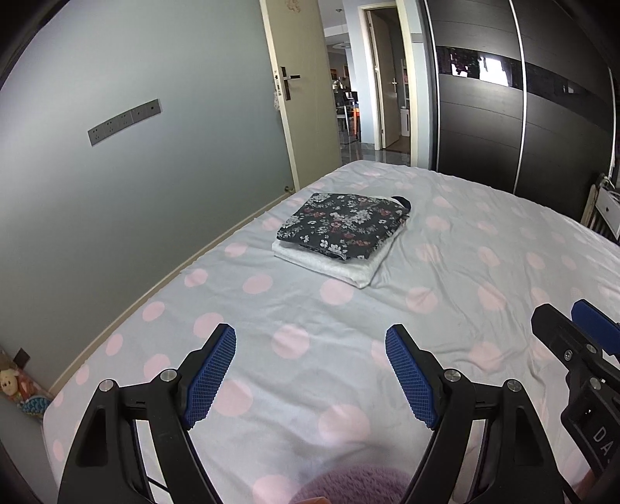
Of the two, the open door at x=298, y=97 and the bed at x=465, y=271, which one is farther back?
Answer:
open door
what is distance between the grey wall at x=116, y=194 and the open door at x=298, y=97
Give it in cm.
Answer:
141.4
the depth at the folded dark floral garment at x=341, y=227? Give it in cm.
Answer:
55.2
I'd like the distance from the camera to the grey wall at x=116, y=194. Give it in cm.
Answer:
95.6
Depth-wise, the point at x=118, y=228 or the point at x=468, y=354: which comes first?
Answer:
point at x=468, y=354
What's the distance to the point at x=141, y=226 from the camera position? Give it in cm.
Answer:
115.0
